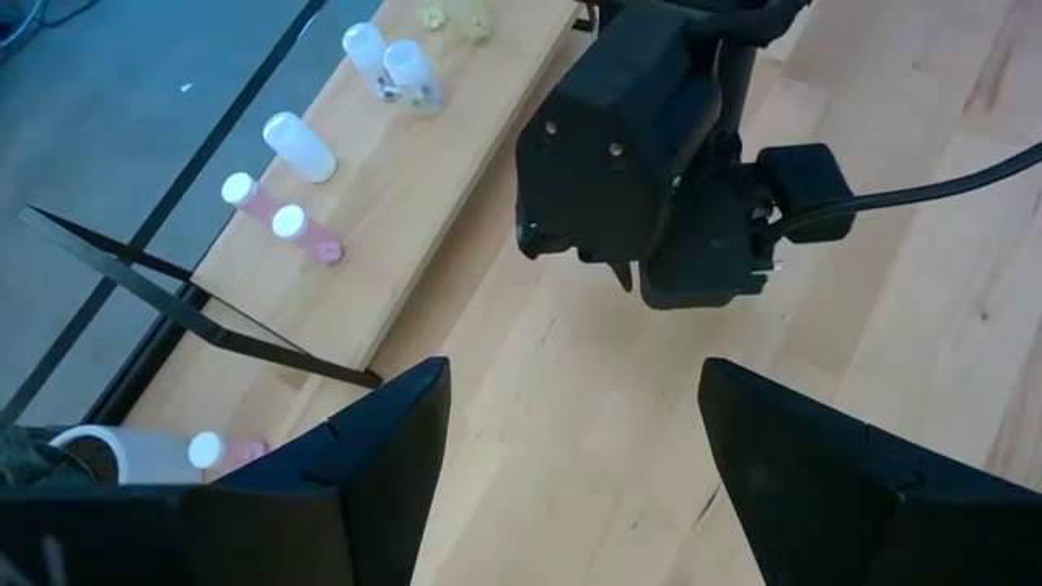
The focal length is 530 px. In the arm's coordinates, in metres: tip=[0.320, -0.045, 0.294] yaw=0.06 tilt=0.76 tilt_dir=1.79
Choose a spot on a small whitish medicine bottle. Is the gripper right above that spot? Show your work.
Small whitish medicine bottle: at (295, 140)
Spot straight below the gripper: (605, 481)
Gap right in the picture ~ -0.236 m
Gap up in the picture ~ 0.263 m
Picture right, in the arm's axes = (cos(yaw), sin(yaw)) = (cos(0.06), sin(0.06)) = (0.998, 0.060)
Picture up, in the arm's axes = (-sin(yaw), cos(yaw)) = (-0.060, 0.998)
Move = gap right * picture right + gap up * picture up = -0.236 * (0.998, 0.060) + 0.263 * (-0.060, 0.998) = (-0.251, 0.248) m
Target = tip + move = (0.320, -0.045) + (-0.251, 0.248) = (0.069, 0.203) m
Distance to move = sqrt((-0.251)**2 + 0.248**2) = 0.353 m
Lined up (within 0.02 m)? 0.353 >= 0.02, so no
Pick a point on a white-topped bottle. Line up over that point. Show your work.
White-topped bottle: at (407, 64)
Spot straight below the gripper: (605, 481)
Gap right in the picture ~ -0.137 m
Gap up in the picture ~ 0.312 m
Picture right, in the arm's axes = (cos(yaw), sin(yaw)) = (cos(0.06), sin(0.06)) = (0.998, 0.060)
Picture up, in the arm's axes = (-sin(yaw), cos(yaw)) = (-0.060, 0.998)
Move = gap right * picture right + gap up * picture up = -0.137 * (0.998, 0.060) + 0.312 * (-0.060, 0.998) = (-0.155, 0.303) m
Target = tip + move = (0.320, -0.045) + (-0.155, 0.303) = (0.165, 0.258) m
Distance to move = sqrt((-0.155)**2 + 0.303**2) = 0.340 m
Lined up before the move (within 0.02 m)? 0.340 >= 0.02, so no
